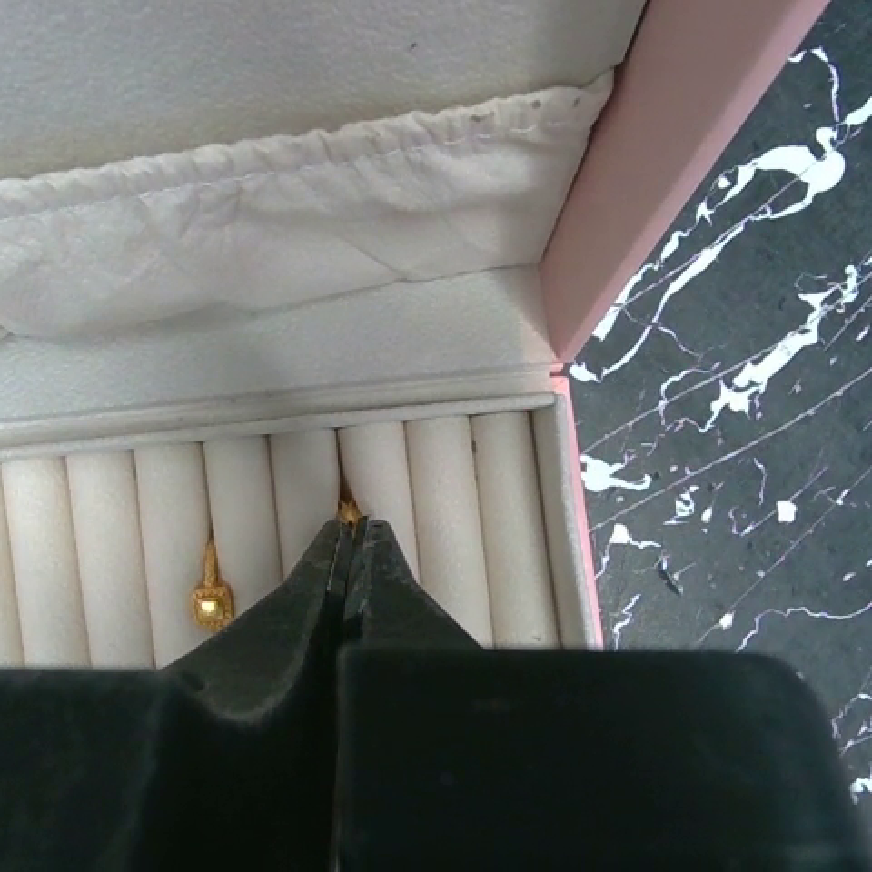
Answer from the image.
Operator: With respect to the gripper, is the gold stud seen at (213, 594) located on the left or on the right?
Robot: left
